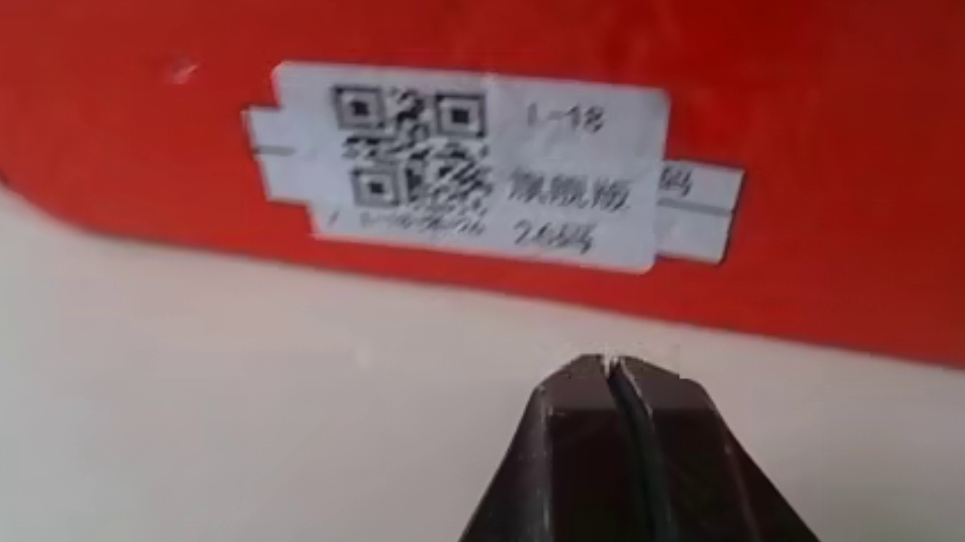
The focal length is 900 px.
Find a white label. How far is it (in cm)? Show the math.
Position in the image: (492, 173)
Endpoints: (252, 142), (739, 190)
Span in the image = sqrt((739 - 252)**2 + (190 - 142)**2) = 489 px
Real span ~ 7.0 cm
Distance from the camera = focal length * real span / span in the image = 900 * 7.0 / 489 = 12.9 cm
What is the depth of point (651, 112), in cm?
11.1
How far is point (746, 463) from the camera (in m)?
0.074
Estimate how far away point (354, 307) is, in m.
0.146
